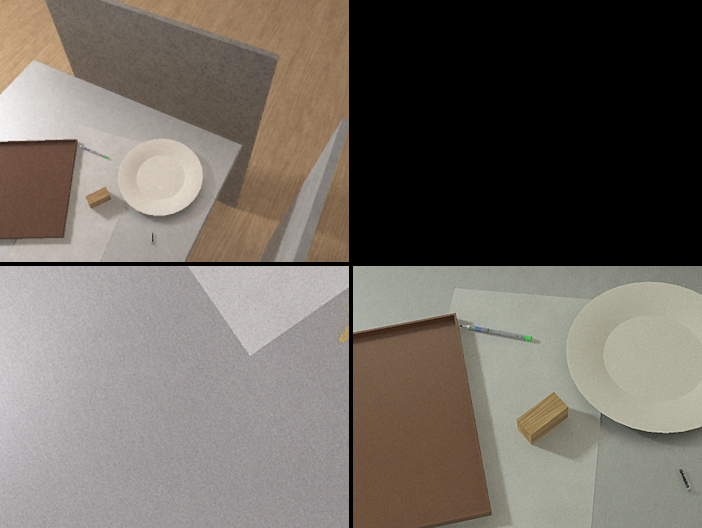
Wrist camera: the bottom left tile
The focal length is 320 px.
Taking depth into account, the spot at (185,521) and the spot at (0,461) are 6.1 in apart.
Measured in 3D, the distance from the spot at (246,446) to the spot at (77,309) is 6.4 in.
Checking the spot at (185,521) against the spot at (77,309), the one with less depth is the spot at (77,309).
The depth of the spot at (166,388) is 9.5 in.
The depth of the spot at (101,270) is 8.8 in.
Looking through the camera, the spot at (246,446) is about 10.1 in away.
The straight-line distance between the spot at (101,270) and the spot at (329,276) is 6.3 in.
